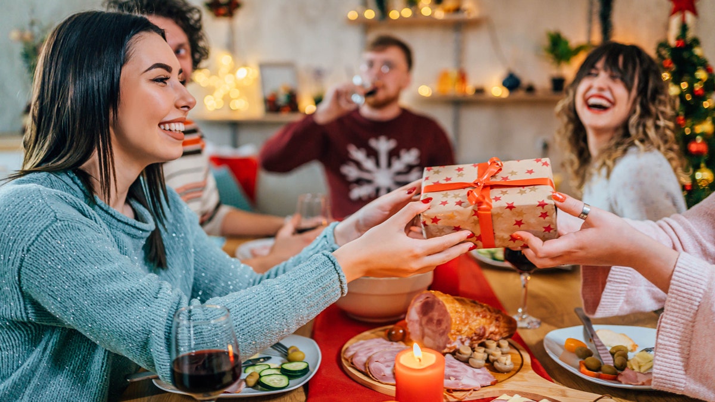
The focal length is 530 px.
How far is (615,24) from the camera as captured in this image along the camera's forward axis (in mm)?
4512

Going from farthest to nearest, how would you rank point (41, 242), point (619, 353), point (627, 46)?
point (627, 46), point (619, 353), point (41, 242)

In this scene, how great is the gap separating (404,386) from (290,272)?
31cm

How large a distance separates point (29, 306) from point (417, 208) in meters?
0.73

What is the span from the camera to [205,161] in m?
2.23

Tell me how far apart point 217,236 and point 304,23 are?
3.04 meters

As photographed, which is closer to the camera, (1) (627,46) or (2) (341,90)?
(1) (627,46)

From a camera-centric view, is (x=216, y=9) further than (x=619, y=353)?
Yes

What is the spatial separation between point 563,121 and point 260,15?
3435 millimetres

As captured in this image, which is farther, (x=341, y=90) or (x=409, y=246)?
(x=341, y=90)

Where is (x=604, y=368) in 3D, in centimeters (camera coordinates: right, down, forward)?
(50, 34, 107)

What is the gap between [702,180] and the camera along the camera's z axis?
1.88m

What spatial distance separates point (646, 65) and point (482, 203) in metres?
1.26

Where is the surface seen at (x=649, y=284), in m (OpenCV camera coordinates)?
(0.72, 0.20, 1.30)

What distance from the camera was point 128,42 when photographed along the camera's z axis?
106cm

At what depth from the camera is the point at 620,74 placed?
1845 mm

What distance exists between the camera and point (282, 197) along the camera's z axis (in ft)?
15.9

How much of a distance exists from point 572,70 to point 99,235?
14.7 ft

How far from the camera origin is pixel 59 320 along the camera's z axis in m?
0.99

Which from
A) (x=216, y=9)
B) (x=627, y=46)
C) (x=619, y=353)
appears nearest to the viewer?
(x=619, y=353)

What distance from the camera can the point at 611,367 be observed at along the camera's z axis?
1.07 meters

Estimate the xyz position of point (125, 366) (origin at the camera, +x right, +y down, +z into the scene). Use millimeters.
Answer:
(-497, 355, 1137)

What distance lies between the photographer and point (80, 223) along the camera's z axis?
3.12 feet
